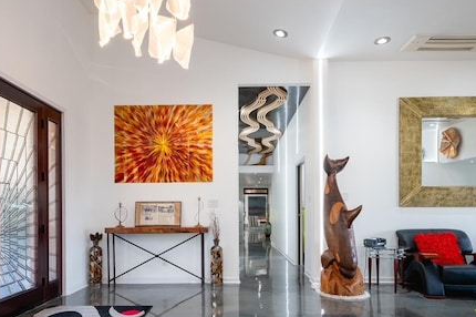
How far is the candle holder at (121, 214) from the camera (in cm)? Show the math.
Opposite edges: (124, 206), (117, 226)
True span ≈ 34.9 cm
Span in pixels = √((124 − 117)² + (226 − 206)²) = 21 px
Focal length ≈ 340 px
Depth = focal length × true span / span in pixels = 340 × 34.9 / 21 = 565.0 cm
